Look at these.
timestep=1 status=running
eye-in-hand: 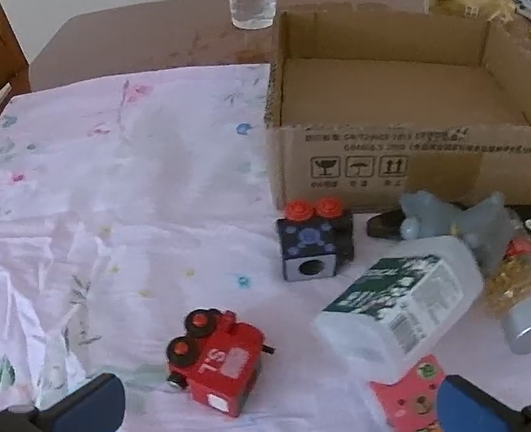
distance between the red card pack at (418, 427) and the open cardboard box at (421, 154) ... 0.179 m.
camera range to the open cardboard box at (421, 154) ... 0.314 m.
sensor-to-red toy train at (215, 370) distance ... 0.236 m.
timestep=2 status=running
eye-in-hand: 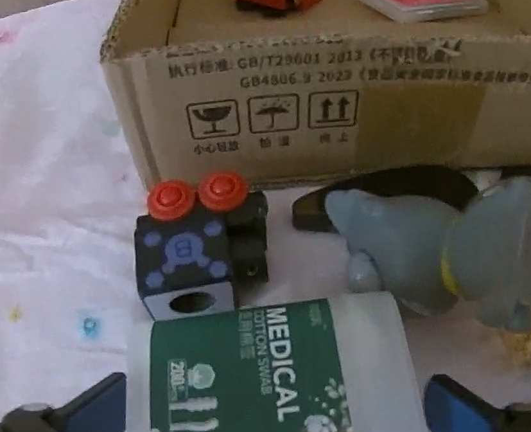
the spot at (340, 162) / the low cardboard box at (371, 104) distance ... 0.033 m.
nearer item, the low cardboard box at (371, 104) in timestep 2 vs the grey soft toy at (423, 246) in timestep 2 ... The grey soft toy.
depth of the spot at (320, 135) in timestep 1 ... 0.305 m.
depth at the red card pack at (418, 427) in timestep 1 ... 0.225 m.
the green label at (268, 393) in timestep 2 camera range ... 0.120 m.
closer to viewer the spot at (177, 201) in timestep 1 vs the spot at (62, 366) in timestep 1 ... The spot at (62, 366) in timestep 1.
